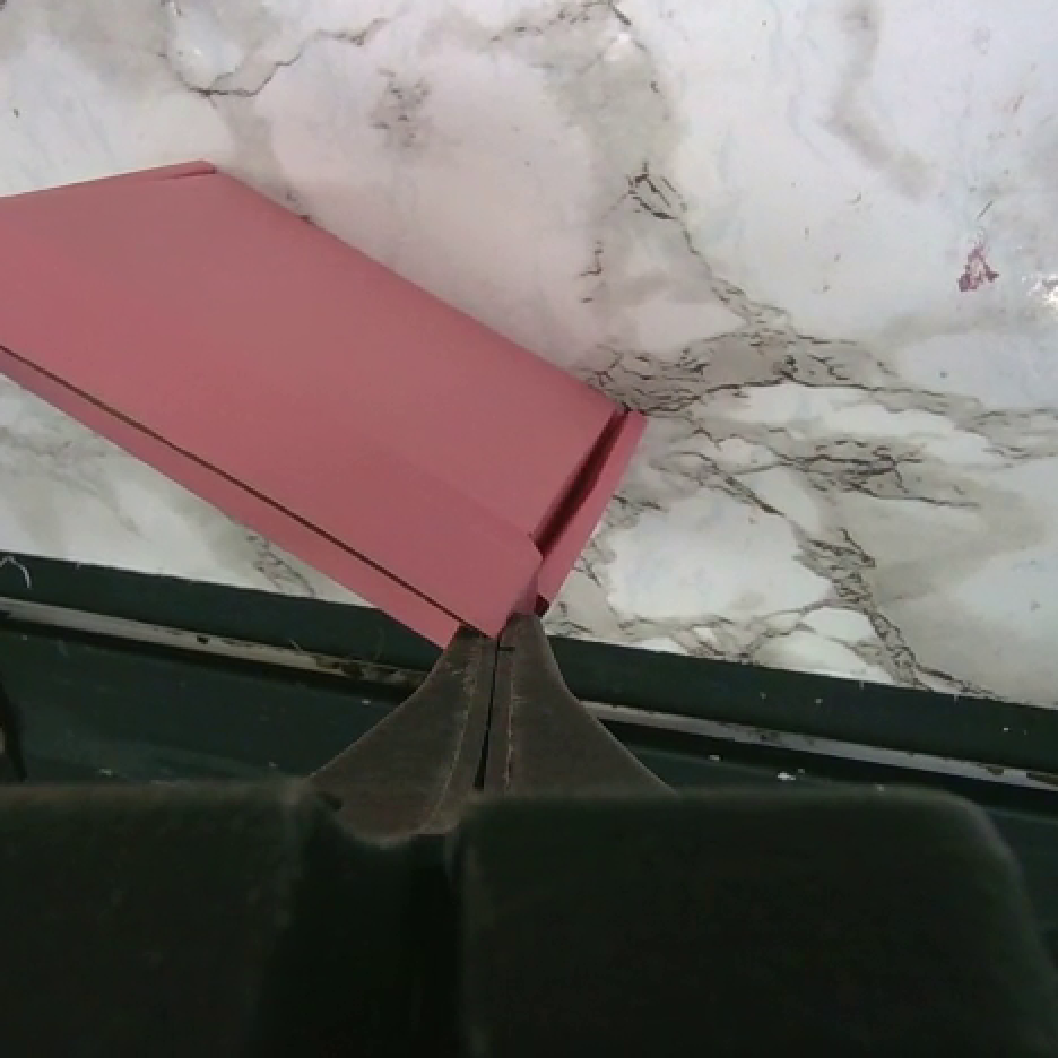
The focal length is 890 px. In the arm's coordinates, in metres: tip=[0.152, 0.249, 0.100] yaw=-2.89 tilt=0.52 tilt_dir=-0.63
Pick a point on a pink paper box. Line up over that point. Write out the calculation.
Pink paper box: pixel (349, 414)
Spot straight below the gripper: (553, 563)
Error right in the picture ≈ -0.039 m
Error up in the picture ≈ 0.028 m
Picture right, in the arm's axes = (cos(yaw), sin(yaw)) = (cos(-2.89), sin(-2.89)) = (-0.969, -0.249)
Picture up, in the arm's axes = (-sin(yaw), cos(yaw)) = (0.249, -0.969)
Move = error right * picture right + error up * picture up = -0.039 * (-0.969, -0.249) + 0.028 * (0.249, -0.969) = (0.045, -0.017) m
New position = tip + move = (0.152, 0.249) + (0.045, -0.017) = (0.197, 0.232) m
Distance to move = sqrt(0.045^2 + (-0.017)^2) = 0.048 m
Lined up already (within 0.02 m)? 0.048 >= 0.02, so no
